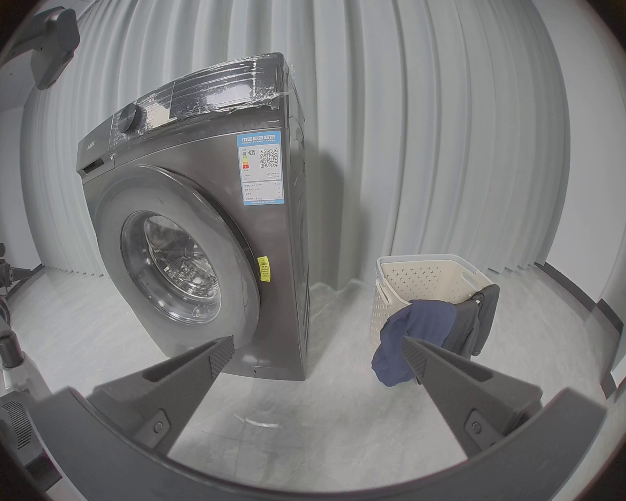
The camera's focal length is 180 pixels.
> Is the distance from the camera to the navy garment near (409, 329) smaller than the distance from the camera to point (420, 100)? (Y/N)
Y.
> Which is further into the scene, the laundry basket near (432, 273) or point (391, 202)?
point (391, 202)
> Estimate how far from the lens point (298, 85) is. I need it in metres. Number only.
0.567
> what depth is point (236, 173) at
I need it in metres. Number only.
0.255
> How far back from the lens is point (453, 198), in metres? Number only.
0.772
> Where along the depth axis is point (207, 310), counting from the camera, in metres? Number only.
0.413
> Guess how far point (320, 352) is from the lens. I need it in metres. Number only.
0.669
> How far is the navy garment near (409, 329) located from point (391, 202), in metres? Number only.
0.572
